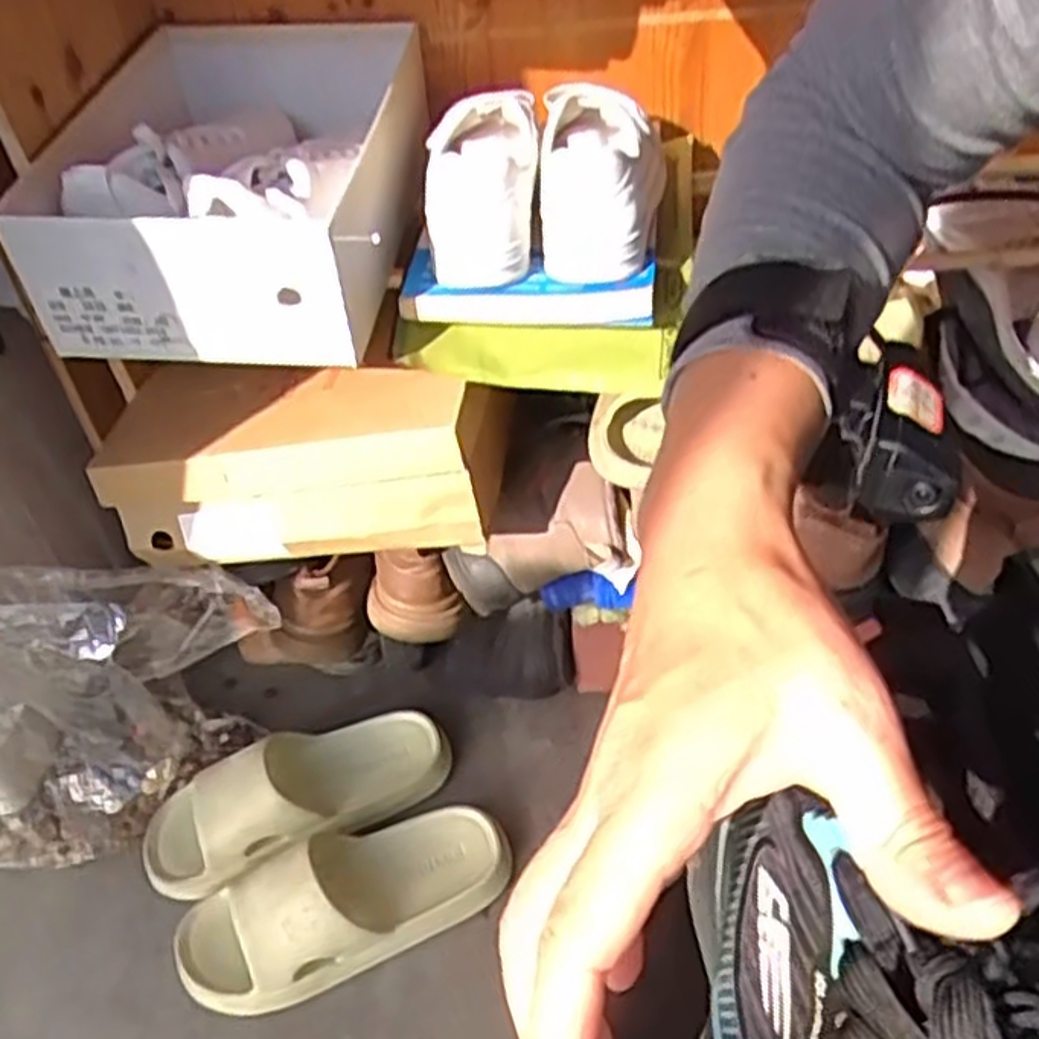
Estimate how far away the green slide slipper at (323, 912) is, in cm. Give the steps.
Edges: (181, 984), (499, 825)
Physical size across the view ≈ 27.6 cm
Size in the image = √((499 − 181)² + (984 − 825)²) = 356 px
Focal length ≈ 960 px
Depth = focal length × physical size / size in the image = 960 × 27.6 / 356 = 74.4 cm
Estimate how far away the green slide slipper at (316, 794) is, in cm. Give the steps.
Edges: (142, 861), (444, 732)
Physical size across the view ≈ 27.9 cm
Size in the image = √((444 − 142)² + (861 − 732)²) = 328 px
Depth = focal length × physical size / size in the image = 960 × 27.9 / 328 = 81.7 cm
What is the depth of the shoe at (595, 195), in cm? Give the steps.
Edges: (598, 84), (598, 284)
Physical size across the view ≈ 13.4 cm
Size in the image = 284 − 84 = 200 px
Depth = focal length × physical size / size in the image = 960 × 13.4 / 200 = 64.3 cm
